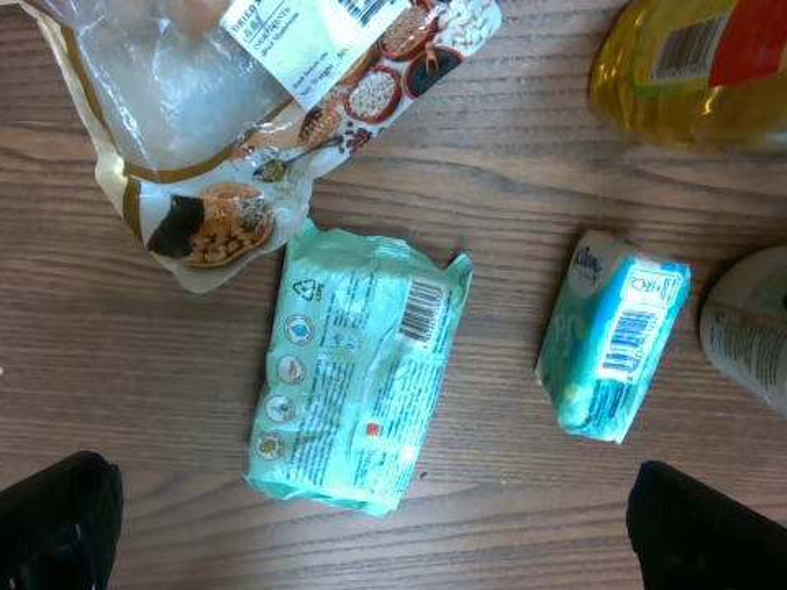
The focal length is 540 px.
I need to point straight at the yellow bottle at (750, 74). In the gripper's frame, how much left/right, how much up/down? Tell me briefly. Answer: The gripper should go 9.3 centimeters right and 6.4 centimeters up.
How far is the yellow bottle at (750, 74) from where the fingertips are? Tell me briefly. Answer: About 13.2 centimeters straight-line.
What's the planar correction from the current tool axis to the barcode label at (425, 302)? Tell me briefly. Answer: The gripper should go 2.3 centimeters right and 2.6 centimeters down.
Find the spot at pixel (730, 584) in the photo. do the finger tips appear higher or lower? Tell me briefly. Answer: In the photo, the finger tips appear higher than the spot at pixel (730, 584).
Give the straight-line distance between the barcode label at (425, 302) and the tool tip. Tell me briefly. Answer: roughly 12.9 centimeters
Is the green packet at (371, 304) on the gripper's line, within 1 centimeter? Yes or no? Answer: No
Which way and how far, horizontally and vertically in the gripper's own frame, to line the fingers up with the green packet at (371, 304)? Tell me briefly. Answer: Move 0.1 centimeters right and 2.7 centimeters down.
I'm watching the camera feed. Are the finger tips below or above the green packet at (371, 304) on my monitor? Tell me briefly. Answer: The finger tips appear below the green packet at (371, 304) in the picture.
